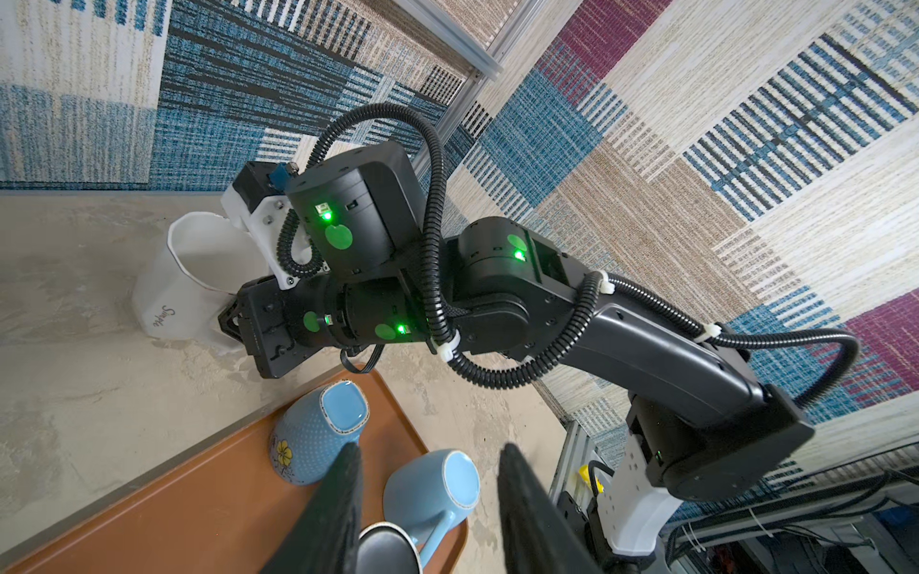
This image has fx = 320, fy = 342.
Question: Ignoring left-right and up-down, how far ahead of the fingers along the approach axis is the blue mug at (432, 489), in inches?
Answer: 6.1 inches

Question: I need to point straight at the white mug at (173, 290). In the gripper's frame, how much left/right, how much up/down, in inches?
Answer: left by 8.8 inches and down by 1.7 inches

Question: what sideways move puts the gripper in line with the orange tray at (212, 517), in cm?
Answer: left by 20.9 centimeters

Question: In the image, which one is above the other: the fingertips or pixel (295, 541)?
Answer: the fingertips

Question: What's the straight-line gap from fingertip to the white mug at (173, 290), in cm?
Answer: 29.0 centimeters

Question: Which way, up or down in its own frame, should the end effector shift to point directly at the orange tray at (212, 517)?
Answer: down

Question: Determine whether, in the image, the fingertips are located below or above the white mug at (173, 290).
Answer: below

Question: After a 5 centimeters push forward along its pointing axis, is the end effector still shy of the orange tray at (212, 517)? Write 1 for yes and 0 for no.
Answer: 1

